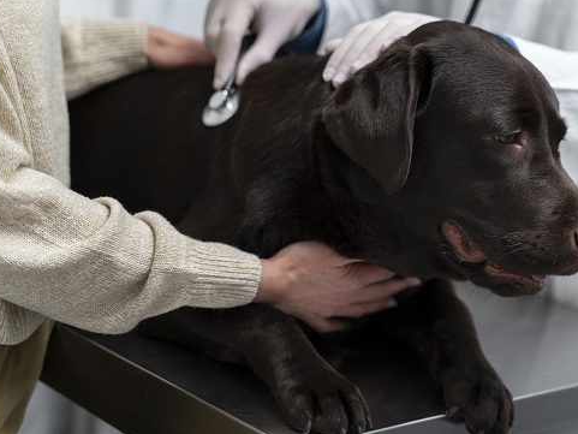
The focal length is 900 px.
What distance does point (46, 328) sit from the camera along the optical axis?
108 cm

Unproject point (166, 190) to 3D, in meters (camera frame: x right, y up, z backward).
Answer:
(-0.16, 0.04, -1.20)

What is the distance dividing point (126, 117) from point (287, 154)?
1.18 feet

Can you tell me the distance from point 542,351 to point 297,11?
60 cm

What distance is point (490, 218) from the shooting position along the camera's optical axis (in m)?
0.91

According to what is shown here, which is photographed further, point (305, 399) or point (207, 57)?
point (207, 57)

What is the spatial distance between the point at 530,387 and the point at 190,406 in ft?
1.28

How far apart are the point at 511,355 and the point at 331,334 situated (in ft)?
0.79

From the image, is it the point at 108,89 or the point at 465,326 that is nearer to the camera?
the point at 465,326

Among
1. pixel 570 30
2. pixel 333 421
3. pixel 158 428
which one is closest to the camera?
pixel 333 421

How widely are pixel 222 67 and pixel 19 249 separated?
462 mm

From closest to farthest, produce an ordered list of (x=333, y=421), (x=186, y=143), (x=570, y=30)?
(x=333, y=421) < (x=186, y=143) < (x=570, y=30)

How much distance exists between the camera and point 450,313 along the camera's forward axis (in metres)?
1.09

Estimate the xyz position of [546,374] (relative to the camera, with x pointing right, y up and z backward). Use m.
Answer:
(0.31, -0.19, -1.07)

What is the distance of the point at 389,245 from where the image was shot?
1017 mm

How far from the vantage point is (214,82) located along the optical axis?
3.99 ft

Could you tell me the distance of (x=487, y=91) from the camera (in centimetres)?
93

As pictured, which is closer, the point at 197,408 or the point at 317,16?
the point at 197,408

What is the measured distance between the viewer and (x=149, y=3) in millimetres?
1767

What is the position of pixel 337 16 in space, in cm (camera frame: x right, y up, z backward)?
(8, 33, -150)

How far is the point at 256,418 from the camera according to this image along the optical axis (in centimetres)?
85

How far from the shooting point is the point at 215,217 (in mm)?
1070

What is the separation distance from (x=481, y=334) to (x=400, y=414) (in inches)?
14.5
